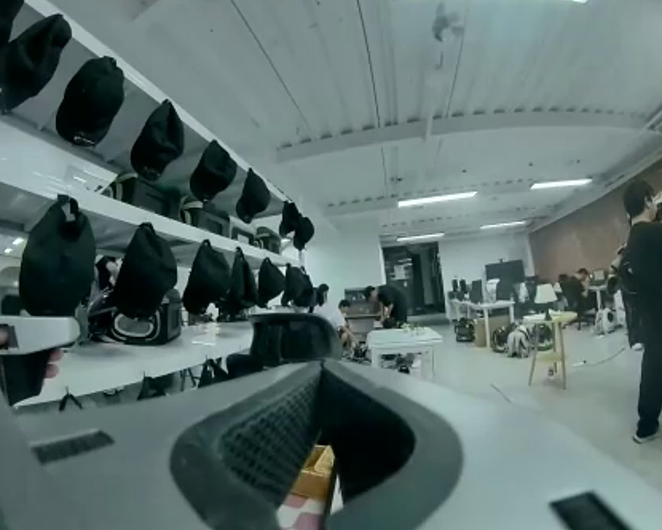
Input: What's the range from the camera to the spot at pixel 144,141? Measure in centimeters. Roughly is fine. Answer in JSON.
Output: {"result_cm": 51}
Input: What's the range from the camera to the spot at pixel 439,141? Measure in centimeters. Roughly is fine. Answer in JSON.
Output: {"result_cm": 249}
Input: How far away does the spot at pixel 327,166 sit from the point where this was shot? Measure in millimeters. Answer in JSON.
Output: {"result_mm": 3034}
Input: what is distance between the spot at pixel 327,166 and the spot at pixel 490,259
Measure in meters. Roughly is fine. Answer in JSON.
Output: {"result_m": 3.52}
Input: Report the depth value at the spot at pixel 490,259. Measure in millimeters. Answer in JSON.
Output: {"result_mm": 4150}
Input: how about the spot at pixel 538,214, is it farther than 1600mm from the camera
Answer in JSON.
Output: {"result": true}
